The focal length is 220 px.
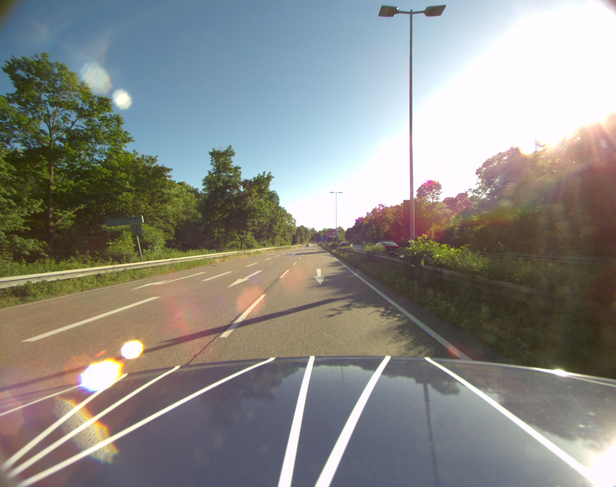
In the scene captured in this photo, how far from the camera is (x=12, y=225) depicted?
15046 millimetres

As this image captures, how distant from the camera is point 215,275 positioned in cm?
1256

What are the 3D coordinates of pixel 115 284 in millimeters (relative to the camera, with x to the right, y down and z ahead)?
(-8194, 1731, 9730)

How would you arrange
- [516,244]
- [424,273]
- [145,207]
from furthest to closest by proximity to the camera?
[145,207]
[516,244]
[424,273]

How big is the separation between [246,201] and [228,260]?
8494 mm

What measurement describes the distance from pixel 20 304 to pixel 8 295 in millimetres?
366

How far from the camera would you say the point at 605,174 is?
1105 cm

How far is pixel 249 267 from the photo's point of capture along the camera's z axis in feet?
52.0

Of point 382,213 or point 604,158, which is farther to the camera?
point 382,213

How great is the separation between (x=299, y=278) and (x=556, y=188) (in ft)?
61.8

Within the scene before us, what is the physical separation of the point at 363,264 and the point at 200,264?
37.7 feet

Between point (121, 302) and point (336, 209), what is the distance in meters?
34.2

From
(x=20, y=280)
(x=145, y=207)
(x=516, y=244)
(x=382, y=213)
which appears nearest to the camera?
(x=20, y=280)

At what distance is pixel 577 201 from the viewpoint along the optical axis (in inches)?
509

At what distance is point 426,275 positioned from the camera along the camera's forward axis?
6863mm

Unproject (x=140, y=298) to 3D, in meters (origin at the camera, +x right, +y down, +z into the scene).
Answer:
(-5.60, 1.83, 7.63)

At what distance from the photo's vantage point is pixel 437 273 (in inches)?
239

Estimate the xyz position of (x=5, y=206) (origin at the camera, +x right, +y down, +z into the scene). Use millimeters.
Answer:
(-21242, -2600, 16226)

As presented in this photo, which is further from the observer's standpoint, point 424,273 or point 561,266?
point 561,266

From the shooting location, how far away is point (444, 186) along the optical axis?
56466 mm

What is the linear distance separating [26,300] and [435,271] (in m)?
11.9

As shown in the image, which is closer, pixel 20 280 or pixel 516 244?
pixel 20 280

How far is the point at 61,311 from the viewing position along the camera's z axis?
20.8ft
